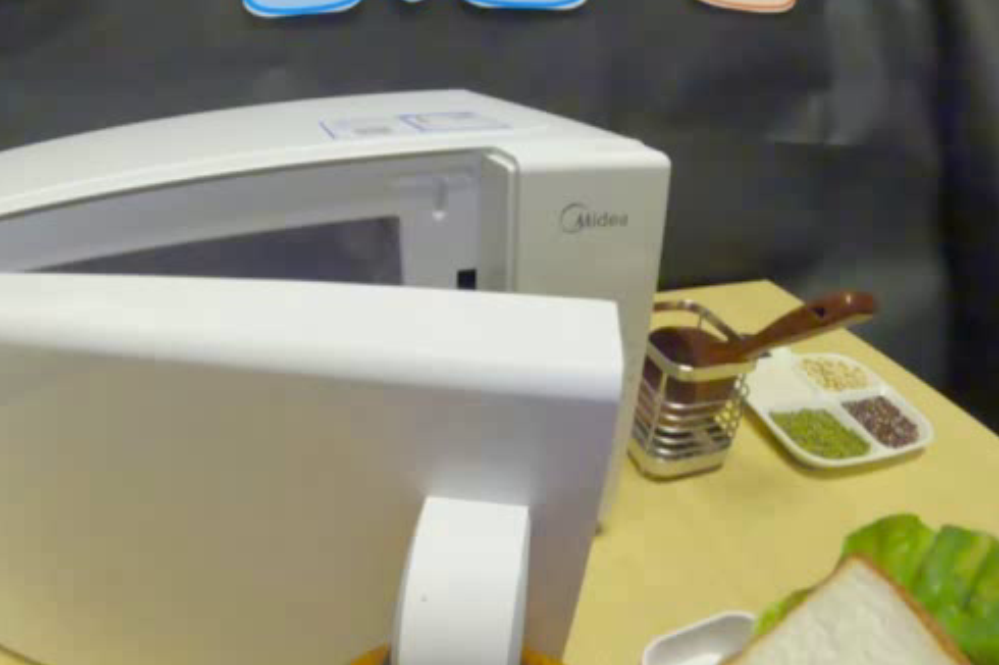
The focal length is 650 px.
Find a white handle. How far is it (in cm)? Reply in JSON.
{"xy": [461, 598], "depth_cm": 11.9}
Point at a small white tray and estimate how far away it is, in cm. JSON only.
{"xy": [677, 653], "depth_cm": 29.8}
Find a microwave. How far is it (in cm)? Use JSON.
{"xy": [408, 184], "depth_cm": 27.0}
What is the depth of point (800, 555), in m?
0.390
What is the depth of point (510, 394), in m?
0.124
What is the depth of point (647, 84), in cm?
65.1
